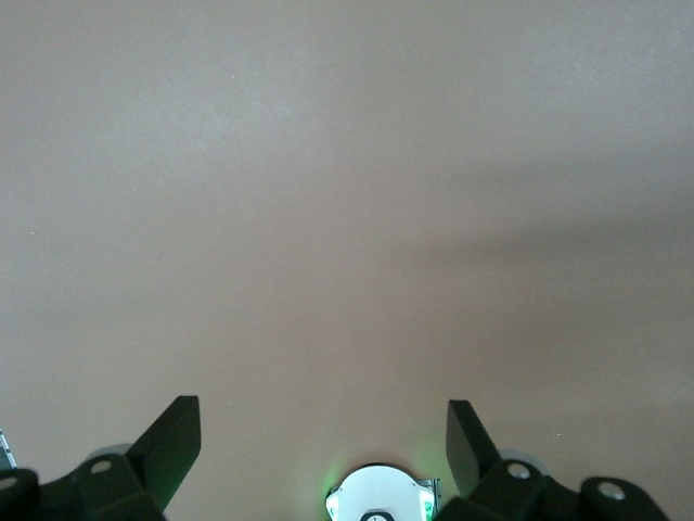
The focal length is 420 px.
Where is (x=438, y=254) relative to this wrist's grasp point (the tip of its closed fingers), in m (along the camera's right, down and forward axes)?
(0.137, -0.078, 0.442)

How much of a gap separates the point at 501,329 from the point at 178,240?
0.501 meters

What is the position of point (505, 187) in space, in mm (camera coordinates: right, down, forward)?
(214, -107, 576)

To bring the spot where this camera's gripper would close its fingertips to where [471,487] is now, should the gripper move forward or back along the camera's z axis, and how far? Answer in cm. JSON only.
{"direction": "back", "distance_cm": 4.5}

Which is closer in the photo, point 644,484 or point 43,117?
point 43,117

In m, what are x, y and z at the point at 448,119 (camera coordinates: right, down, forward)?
(0.130, -0.192, 0.555)

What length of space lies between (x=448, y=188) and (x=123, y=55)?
46.8 centimetres

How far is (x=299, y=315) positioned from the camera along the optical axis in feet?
2.107

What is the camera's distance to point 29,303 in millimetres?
656

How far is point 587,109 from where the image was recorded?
0.543 m

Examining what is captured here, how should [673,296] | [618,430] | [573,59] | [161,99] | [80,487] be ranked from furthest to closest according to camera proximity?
[618,430] → [673,296] → [161,99] → [573,59] → [80,487]

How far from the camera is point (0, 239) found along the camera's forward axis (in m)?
0.628

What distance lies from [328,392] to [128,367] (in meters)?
0.328

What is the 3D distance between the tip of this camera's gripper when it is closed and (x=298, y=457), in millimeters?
618

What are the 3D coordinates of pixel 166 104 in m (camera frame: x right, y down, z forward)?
(-0.248, -0.217, 0.564)

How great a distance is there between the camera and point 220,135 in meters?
0.572

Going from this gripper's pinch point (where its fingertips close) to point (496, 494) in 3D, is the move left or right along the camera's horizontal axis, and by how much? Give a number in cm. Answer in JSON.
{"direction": "right", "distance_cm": 4.4}

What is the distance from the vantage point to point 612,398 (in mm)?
659

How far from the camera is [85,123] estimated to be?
575mm

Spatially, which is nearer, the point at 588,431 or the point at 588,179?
the point at 588,179

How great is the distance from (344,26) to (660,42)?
1.293ft

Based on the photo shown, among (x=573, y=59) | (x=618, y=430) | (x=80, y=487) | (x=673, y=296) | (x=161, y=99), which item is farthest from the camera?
(x=618, y=430)

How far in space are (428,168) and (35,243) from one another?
59.3cm

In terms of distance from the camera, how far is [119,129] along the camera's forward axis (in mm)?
576

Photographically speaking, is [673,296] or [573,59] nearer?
[573,59]

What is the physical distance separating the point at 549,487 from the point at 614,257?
598 millimetres

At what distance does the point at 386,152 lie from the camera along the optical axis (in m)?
0.570
